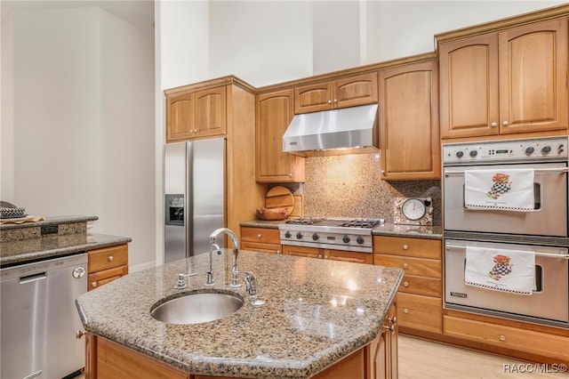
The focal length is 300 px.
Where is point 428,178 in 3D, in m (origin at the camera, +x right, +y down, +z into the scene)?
(1.30, -0.10, 2.72)

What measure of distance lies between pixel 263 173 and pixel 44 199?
2.89 m

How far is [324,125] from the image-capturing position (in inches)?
119

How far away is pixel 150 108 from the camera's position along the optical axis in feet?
16.3

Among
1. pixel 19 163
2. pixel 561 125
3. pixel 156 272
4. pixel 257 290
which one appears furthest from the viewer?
pixel 19 163

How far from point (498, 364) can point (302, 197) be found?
2.30 m

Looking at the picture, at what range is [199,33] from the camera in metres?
4.24

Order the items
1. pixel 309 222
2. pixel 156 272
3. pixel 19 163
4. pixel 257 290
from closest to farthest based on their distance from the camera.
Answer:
pixel 257 290 < pixel 156 272 < pixel 309 222 < pixel 19 163

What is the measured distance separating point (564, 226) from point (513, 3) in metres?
2.03

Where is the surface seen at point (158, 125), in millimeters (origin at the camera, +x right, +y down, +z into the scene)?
(-1548, -782, 3682)

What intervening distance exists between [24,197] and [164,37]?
2.63 metres

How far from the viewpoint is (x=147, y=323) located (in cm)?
90

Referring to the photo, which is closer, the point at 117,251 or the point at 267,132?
the point at 117,251

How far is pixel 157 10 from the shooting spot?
3.49 m

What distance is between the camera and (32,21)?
3.86 meters

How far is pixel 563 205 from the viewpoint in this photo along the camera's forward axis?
2008mm

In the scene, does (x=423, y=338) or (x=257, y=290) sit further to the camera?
(x=423, y=338)

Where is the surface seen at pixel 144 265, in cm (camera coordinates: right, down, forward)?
(-220, 119, 470)

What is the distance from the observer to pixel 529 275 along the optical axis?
6.74 feet

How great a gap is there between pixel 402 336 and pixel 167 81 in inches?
145

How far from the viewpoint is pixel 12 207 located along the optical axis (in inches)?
95.2

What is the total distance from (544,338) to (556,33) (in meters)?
2.11
